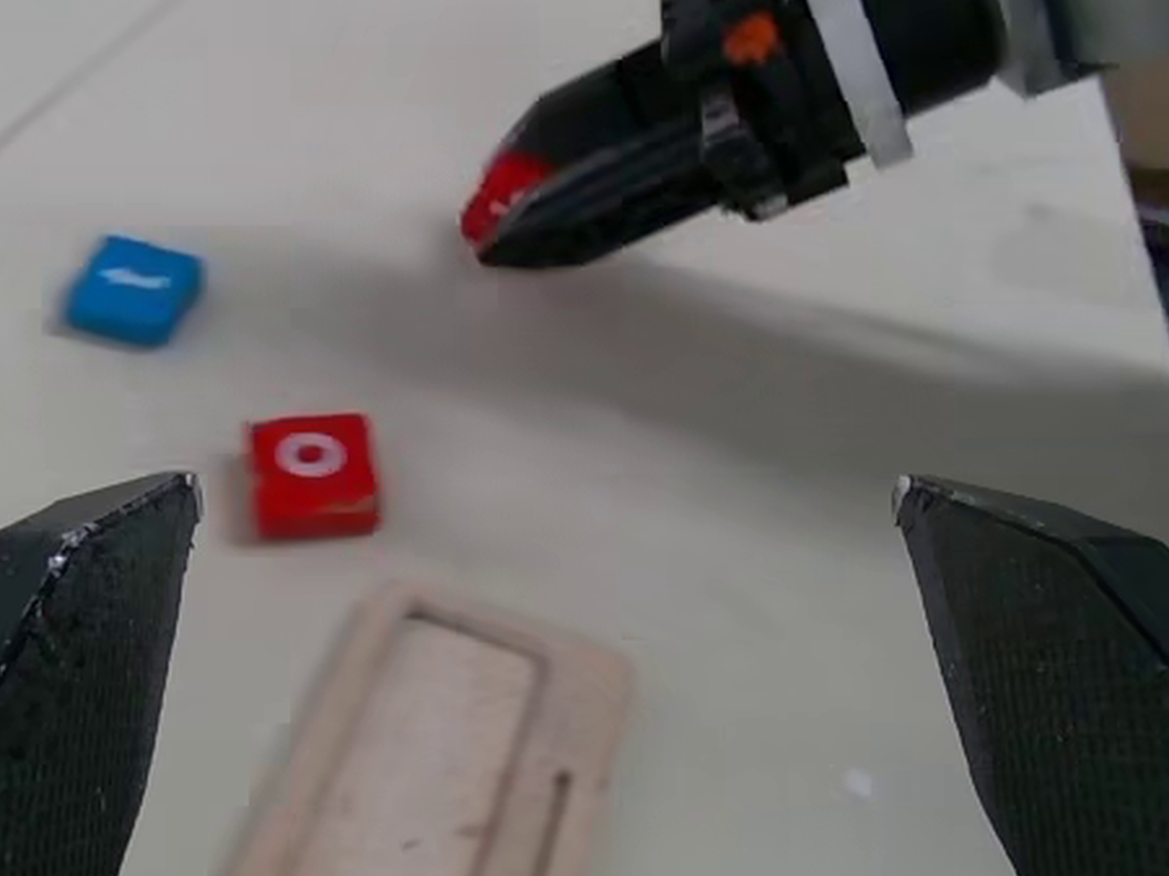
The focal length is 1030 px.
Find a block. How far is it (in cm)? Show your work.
Location: (136, 288)
Endpoints: (79, 277), (191, 307)
Size in pixels = √((191 - 79)² + (307 - 277)²) = 116 px
Physical size ≈ 3.1 cm
Depth = focal length · physical size / size in pixels = 1030 · 3.1 / 116 = 27.5 cm
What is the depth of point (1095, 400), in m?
0.305
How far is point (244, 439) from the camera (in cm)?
25.4
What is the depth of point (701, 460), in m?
0.264
